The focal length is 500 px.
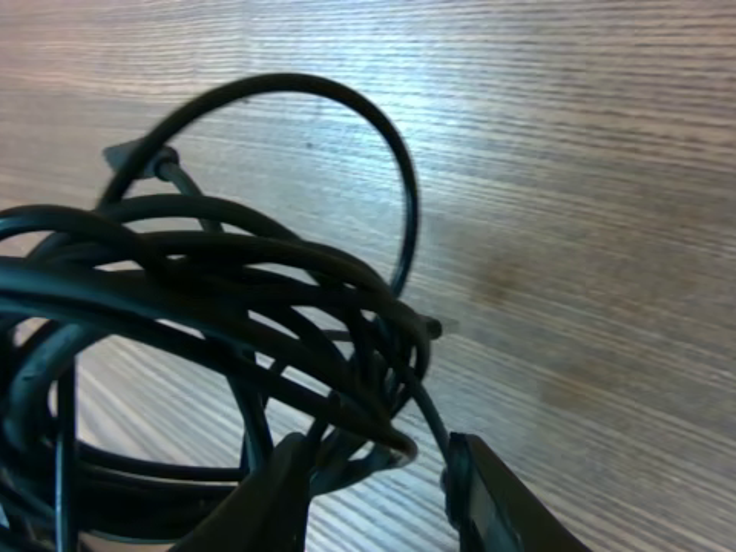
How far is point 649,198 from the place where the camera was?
163mm

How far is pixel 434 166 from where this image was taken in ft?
0.684

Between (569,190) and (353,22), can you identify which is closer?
(569,190)

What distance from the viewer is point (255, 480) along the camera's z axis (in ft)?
0.236

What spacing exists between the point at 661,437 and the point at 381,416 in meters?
0.112

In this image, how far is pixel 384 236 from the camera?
0.225 meters

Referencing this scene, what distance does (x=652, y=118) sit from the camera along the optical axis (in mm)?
161

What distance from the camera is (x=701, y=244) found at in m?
0.155

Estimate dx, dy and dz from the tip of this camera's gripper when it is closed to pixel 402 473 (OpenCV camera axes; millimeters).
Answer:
(13, 55, 131)

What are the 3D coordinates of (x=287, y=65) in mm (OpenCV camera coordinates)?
(-41, -107, 253)

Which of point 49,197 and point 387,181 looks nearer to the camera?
point 387,181

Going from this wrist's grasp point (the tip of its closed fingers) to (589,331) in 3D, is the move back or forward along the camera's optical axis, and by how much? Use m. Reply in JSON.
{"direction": "forward", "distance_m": 0.081}

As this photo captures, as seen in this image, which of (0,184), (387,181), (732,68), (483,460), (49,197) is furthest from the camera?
(0,184)

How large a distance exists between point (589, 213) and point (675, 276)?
0.114ft

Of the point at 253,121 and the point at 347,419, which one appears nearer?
the point at 347,419

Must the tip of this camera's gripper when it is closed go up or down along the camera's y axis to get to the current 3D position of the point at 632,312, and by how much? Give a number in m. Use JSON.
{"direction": "up", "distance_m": 0.022}

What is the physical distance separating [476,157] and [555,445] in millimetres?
116

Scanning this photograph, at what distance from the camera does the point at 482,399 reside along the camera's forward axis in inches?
7.93

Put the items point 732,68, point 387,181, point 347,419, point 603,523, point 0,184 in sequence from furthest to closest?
point 0,184, point 387,181, point 603,523, point 732,68, point 347,419

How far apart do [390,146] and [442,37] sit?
4.9 centimetres

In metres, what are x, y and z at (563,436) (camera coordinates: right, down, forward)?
(0.073, 0.060, 0.183)

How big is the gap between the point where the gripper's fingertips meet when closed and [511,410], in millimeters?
114

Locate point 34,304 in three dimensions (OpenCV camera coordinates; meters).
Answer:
(-0.054, 0.005, 0.081)

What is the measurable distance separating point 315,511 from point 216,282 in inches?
8.06

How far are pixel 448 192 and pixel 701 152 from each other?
0.294 feet

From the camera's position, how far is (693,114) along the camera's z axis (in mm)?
154

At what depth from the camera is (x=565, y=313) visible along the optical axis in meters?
0.181
